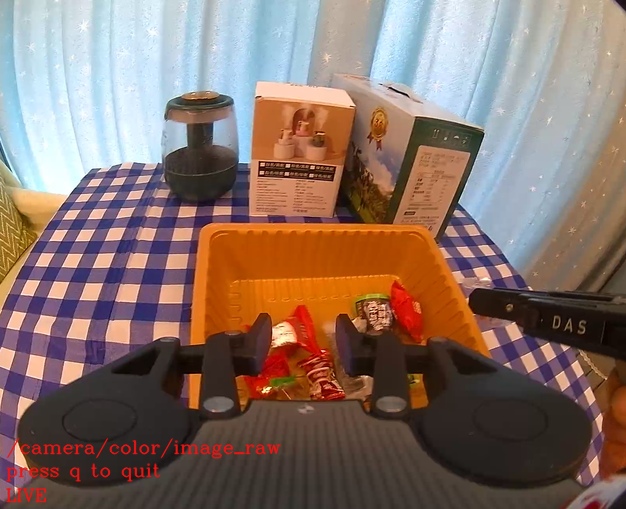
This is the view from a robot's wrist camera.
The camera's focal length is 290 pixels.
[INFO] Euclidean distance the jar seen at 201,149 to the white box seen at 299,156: 15 centimeters
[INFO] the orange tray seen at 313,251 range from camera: 34 centimeters
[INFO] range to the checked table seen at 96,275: 30 centimeters
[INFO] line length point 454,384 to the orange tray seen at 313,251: 28 centimeters
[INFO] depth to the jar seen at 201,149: 40 centimeters
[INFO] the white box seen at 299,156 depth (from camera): 39 centimeters
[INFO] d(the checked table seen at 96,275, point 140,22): 62 centimeters
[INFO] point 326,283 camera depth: 36 centimeters
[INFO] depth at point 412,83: 54 centimeters
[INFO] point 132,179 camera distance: 47 centimeters
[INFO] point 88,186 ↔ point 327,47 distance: 53 centimeters
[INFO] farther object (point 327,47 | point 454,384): Point 327,47
